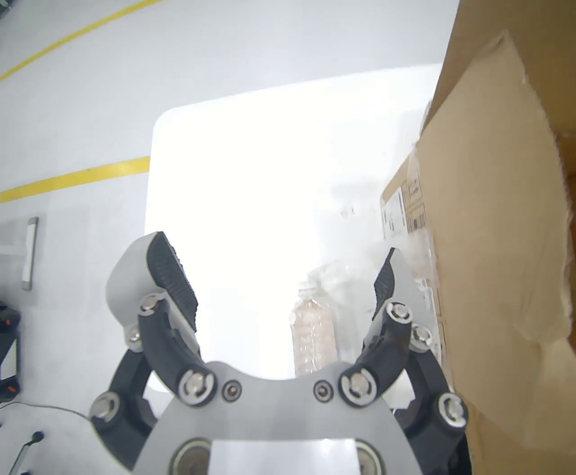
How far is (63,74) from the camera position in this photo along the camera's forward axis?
1.561 metres

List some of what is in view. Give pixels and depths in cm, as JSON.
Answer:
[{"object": "counter", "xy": [252, 179], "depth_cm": 42.0}, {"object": "bottle", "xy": [312, 332], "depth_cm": 32.0}, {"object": "box", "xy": [494, 224], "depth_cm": 12.1}]

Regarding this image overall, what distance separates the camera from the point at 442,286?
0.612 ft

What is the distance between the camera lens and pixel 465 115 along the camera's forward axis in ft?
0.449

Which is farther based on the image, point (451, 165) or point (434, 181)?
point (434, 181)

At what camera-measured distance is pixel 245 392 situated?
0.062 metres

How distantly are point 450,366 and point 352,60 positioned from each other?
147.6 centimetres

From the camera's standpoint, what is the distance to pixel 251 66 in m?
1.237

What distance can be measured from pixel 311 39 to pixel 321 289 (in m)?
1.520

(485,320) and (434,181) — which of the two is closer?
(485,320)

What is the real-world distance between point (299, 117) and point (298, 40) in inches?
48.02

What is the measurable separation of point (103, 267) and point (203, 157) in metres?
1.155

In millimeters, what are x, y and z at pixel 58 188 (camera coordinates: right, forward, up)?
(-1485, 1334, 345)

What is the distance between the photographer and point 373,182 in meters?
0.380

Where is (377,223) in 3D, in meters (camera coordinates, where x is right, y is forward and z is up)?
(0.163, 0.363, 0.028)

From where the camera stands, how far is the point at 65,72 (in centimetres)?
156.0

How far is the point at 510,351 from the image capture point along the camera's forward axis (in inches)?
4.42

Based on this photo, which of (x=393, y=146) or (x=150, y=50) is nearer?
(x=393, y=146)
